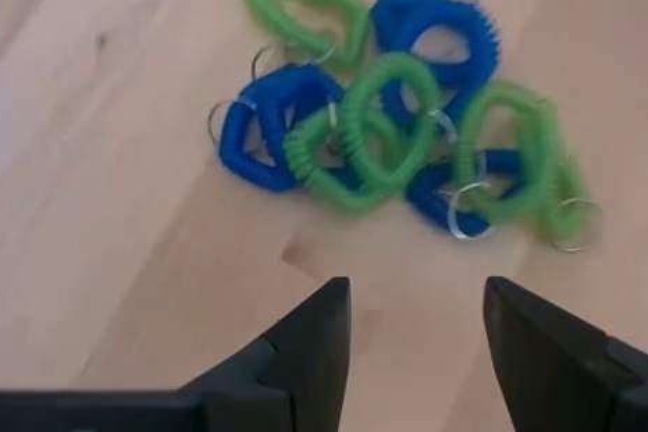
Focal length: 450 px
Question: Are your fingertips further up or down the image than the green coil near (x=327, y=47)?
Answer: down

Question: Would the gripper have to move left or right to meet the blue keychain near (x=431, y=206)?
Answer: right

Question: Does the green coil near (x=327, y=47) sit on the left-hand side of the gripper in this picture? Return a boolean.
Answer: true

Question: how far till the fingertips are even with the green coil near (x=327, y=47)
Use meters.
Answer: 0.110 m

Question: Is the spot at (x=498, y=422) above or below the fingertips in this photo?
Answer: below

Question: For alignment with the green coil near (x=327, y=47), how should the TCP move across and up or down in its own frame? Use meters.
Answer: left 0.028 m and up 0.060 m

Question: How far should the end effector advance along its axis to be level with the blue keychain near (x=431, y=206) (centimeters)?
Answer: 8.7 cm

